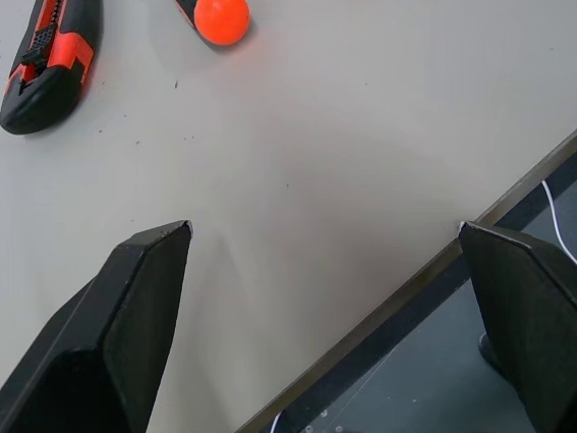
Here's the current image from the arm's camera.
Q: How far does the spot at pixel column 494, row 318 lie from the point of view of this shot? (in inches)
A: 3.3 inches.
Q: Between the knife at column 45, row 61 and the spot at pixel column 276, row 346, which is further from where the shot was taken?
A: The knife at column 45, row 61.
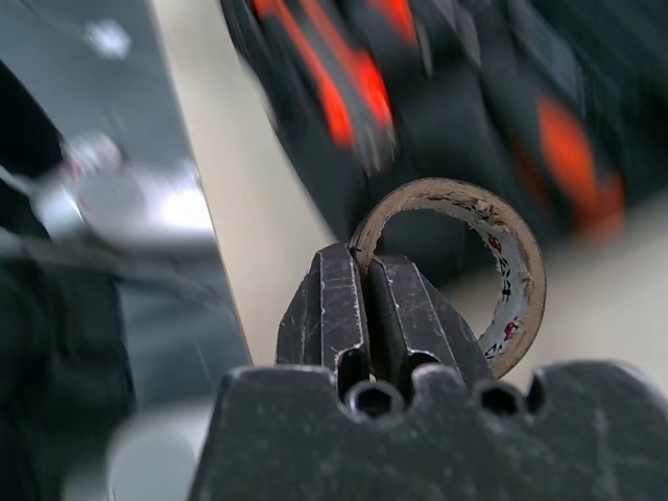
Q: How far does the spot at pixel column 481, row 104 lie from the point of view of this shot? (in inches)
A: 6.8 inches.
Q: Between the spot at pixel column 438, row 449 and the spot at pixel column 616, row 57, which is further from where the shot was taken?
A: The spot at pixel column 616, row 57.
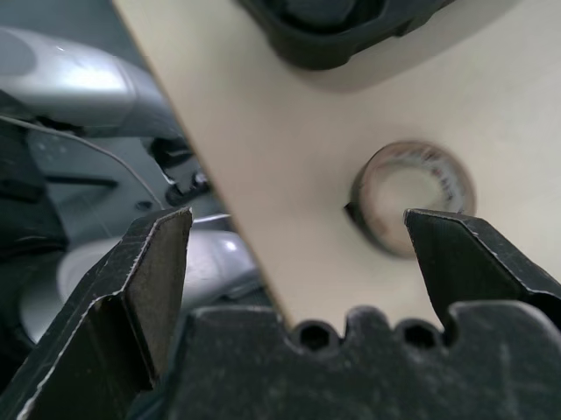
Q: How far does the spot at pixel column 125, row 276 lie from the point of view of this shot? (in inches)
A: 2.4 inches.
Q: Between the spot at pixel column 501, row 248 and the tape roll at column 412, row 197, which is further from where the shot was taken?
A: The tape roll at column 412, row 197.
